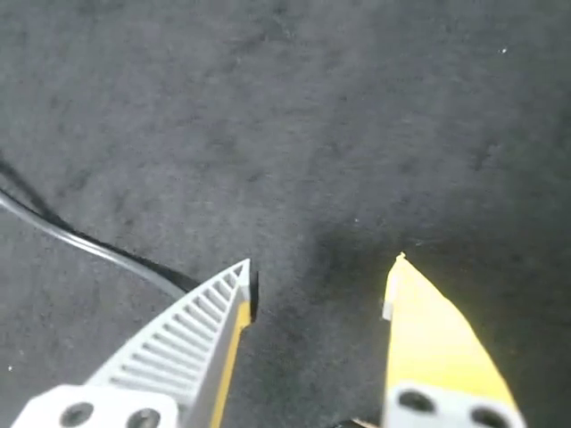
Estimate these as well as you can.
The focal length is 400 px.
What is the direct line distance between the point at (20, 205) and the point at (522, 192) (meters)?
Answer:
0.19 meters
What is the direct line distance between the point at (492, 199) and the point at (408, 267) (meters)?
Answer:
0.05 meters
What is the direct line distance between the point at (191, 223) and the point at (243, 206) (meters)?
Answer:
0.02 meters
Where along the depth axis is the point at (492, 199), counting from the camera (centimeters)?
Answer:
14 centimeters
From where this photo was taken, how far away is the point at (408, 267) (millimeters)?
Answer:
121 millimeters
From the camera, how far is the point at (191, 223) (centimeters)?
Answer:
16 centimeters
